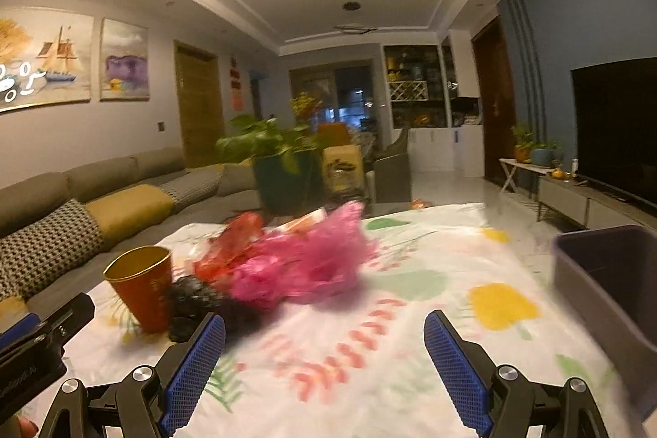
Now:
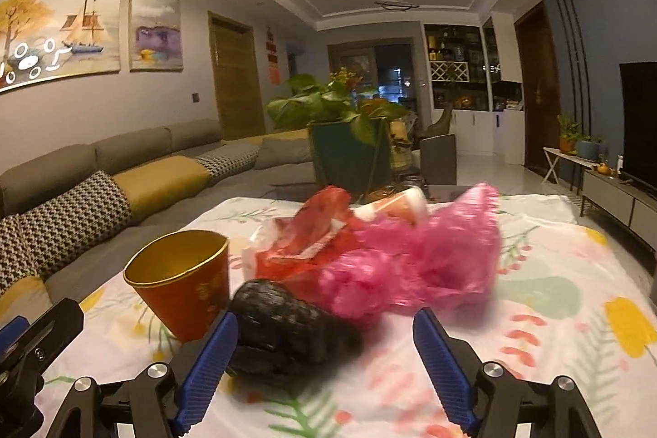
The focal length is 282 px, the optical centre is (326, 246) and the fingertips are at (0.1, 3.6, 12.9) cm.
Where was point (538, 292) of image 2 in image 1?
[407, 281]
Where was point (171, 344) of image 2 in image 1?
[136, 329]
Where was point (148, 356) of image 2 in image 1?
[120, 339]
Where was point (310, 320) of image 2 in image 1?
[217, 299]
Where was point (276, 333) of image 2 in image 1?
[195, 307]
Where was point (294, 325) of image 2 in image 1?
[206, 302]
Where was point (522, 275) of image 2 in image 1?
[398, 270]
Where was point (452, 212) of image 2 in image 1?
[325, 224]
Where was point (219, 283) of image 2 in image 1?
[165, 281]
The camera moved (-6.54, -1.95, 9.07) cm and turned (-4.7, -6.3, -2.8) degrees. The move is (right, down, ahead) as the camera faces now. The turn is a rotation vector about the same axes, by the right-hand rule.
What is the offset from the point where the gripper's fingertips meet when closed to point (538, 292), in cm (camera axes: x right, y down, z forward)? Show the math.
Match in image 1: (407, 281)
Lens distortion: too large to triangulate
Depth by eye ~ 18.8 cm
Right of the camera ~ 18.1 cm
Down from the camera ~ 3.9 cm
From the fingertips = (right, down, depth) - fingertips = (18.1, 3.9, 18.8) - (0.1, 3.6, 12.9) = (18.0, 0.3, 5.9) cm
Between the fingers? no
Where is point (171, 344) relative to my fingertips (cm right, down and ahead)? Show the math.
Match in image 1: (136, 329)
Lens distortion: too large to triangulate
Depth by eye ~ 20.8 cm
Right of the camera ~ -13.6 cm
Down from the camera ~ 8.6 cm
From the fingertips = (right, down, depth) - fingertips = (-13.6, 8.6, 20.8) - (0.1, 3.6, 12.9) = (-13.7, 5.0, 7.9) cm
Between the fingers? no
